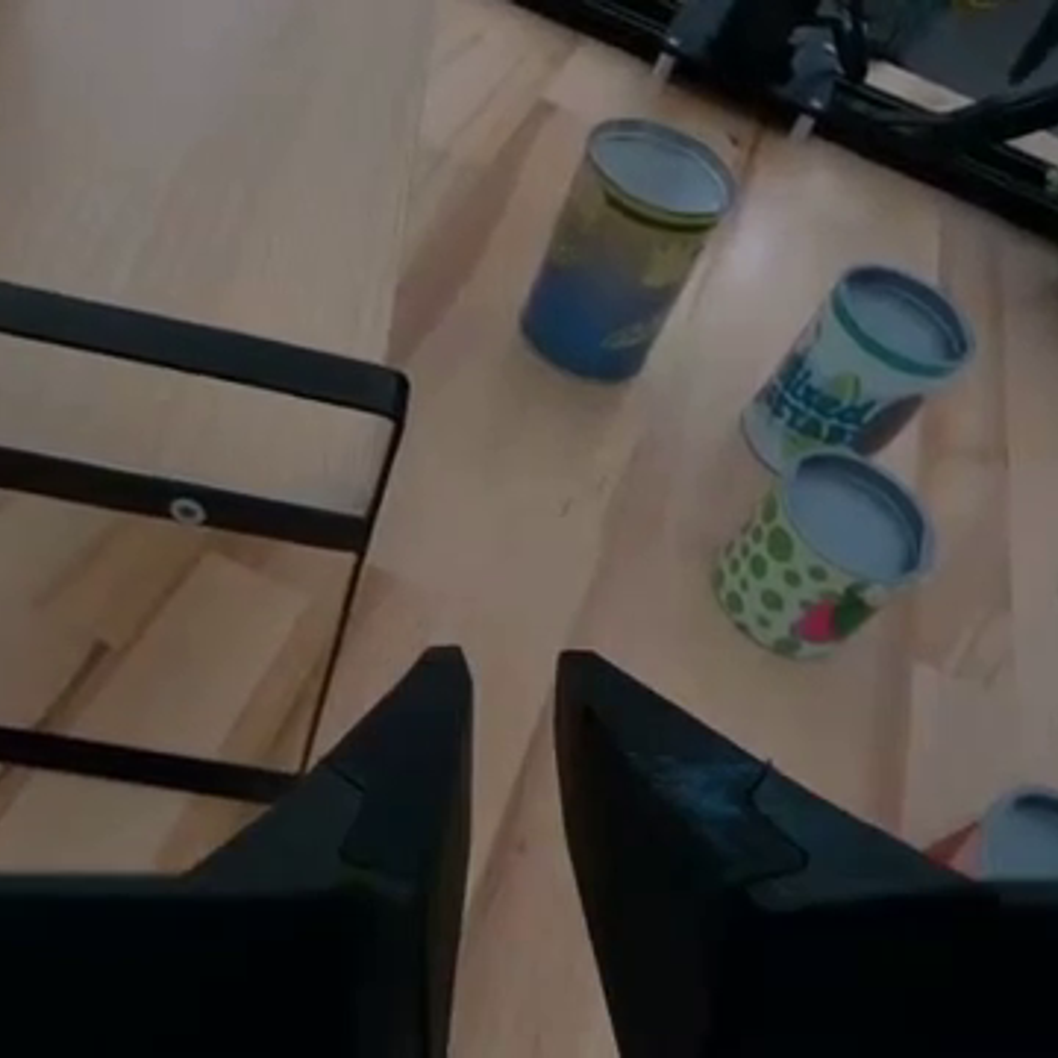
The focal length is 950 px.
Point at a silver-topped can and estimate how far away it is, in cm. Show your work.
Location: (883, 348)
Edges: (764, 461), (936, 288)
Apparent size = sqrt((936 - 764)**2 + (461 - 288)**2) = 244 px
Real size ~ 10.4 cm
Distance = focal length * real size / apparent size = 950 * 10.4 / 244 = 40.5 cm
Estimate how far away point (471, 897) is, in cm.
30.1
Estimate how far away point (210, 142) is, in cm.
25.2
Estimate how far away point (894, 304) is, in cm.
41.4
